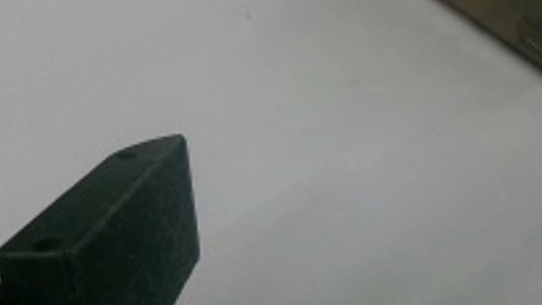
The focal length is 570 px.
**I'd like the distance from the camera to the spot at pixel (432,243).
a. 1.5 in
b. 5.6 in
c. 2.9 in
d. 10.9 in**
b

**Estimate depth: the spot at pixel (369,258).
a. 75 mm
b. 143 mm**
b

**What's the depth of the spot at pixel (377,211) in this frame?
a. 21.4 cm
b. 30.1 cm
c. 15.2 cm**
c

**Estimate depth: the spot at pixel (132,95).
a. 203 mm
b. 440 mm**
a

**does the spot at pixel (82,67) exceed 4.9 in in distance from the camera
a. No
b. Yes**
b

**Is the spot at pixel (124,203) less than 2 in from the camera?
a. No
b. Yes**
a

